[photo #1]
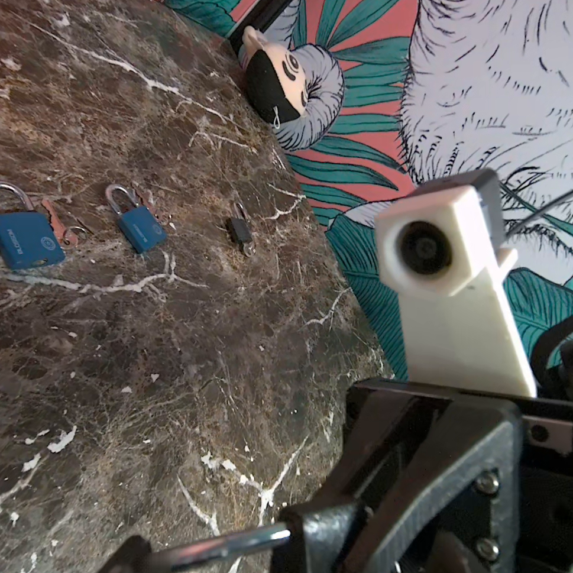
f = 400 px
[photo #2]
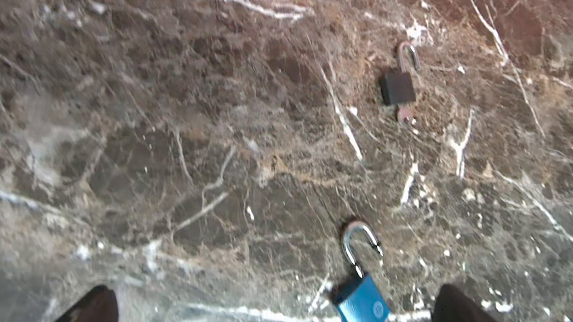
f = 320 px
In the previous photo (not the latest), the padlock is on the left.
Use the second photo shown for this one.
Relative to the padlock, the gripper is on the left.
